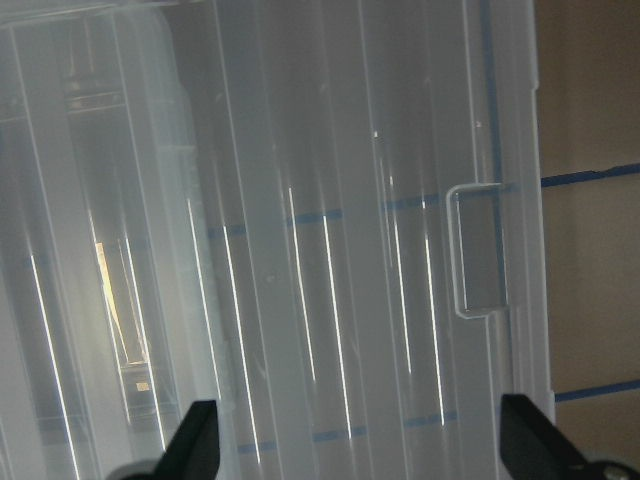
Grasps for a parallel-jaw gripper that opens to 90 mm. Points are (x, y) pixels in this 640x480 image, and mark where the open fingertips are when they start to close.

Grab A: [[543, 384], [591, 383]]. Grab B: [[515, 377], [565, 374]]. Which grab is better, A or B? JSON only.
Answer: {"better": "B", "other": "finger_hits_object"}

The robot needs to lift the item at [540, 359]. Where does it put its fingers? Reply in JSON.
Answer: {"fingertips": [[525, 345], [550, 342]]}

